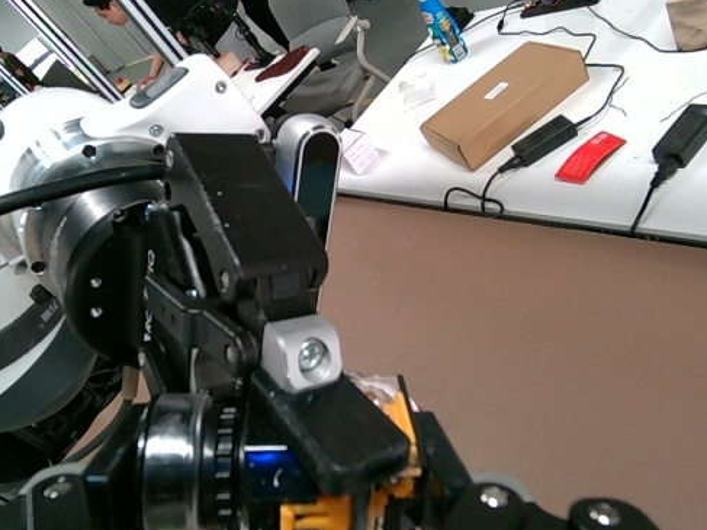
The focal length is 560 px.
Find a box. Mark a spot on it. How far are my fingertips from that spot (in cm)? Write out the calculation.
Where the fingertips would meet: at (288, 433), depth ≈ 16.4 cm
Box: at (540, 74), depth ≈ 106.0 cm
Ahead = object depth - fingertip depth = 106.0 - 16.4 = 89.6 cm
Right of the fingertips ≈ 41.8 cm
Down from the fingertips ≈ -35.2 cm
Straight-line distance = √(ahead² + right² + down²) = √(89.6² + 41.8² + (-35.2)²) = 104.9 cm
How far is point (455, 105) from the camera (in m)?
1.153
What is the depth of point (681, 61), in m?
0.960
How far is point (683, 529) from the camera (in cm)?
52.3
